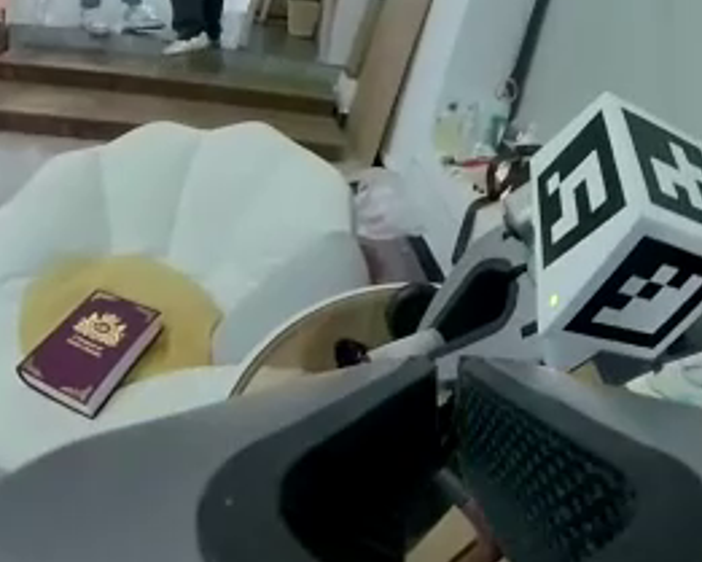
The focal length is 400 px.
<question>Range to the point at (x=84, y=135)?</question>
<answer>About 1.666 meters.</answer>
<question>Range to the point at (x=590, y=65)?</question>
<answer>About 0.852 meters.</answer>
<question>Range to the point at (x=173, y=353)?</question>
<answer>About 0.793 meters.</answer>
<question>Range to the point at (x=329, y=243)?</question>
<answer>About 0.798 meters.</answer>
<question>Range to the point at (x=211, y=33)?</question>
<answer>About 2.080 meters.</answer>
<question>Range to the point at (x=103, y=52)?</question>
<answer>About 1.859 meters.</answer>
